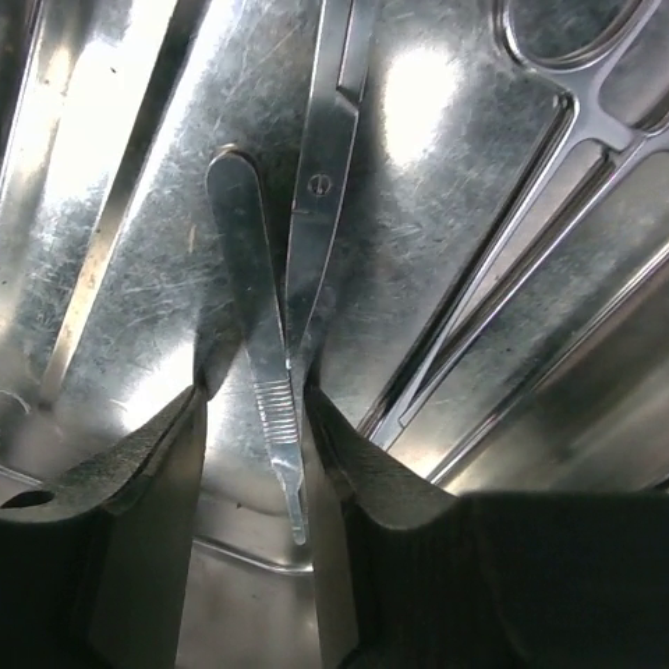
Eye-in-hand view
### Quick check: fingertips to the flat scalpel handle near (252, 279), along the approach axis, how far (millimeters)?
Still 13 millimeters.

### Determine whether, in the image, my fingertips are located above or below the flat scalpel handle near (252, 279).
The fingertips appear below the flat scalpel handle near (252, 279) in the image.

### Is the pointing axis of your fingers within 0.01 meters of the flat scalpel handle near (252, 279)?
No

